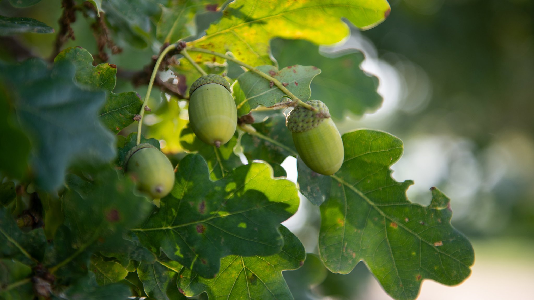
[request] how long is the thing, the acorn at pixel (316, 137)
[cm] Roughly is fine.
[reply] 3 centimeters.
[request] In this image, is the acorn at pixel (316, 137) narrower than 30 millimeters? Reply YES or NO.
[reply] YES
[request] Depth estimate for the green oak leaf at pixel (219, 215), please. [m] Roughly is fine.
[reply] Approximately 0.17 meters.
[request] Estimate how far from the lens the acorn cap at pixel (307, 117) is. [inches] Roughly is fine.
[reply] Somewhere near 7 inches.
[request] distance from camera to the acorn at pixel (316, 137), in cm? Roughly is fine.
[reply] Close to 18 centimeters.
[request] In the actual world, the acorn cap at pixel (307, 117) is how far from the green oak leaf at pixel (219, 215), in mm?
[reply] It's about 48 millimeters.
